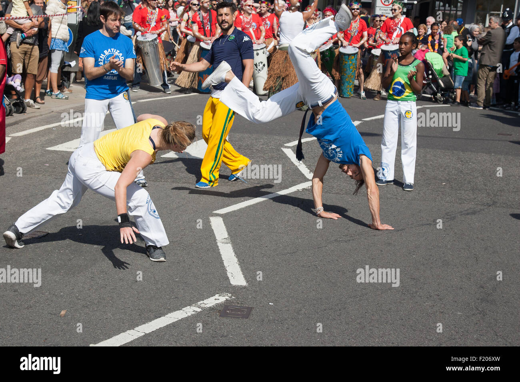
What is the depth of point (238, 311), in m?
4.441
